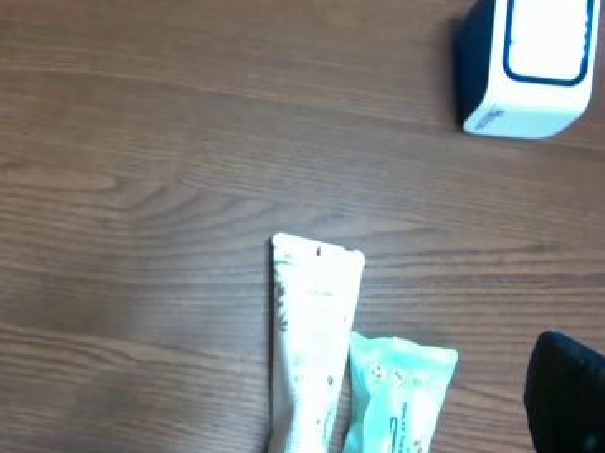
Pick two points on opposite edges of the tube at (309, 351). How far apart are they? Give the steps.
Physical size ≈ 5.4 cm
Edge pixels: (272, 350), (347, 353)
Size in pixels = √((347 - 272)² + (353 - 350)²) = 75 px
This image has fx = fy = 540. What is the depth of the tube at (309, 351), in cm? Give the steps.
Distance from the camera = focal length · physical size / size in pixels = 540 · 5.4 / 75 = 38.9 cm
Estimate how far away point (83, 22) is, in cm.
47.4
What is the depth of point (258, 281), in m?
0.422
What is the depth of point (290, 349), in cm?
38.4
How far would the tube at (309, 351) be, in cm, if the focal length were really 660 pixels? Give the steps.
Distance from the camera = focal length · physical size / size in pixels = 660 · 5.4 / 75 = 47.5 cm
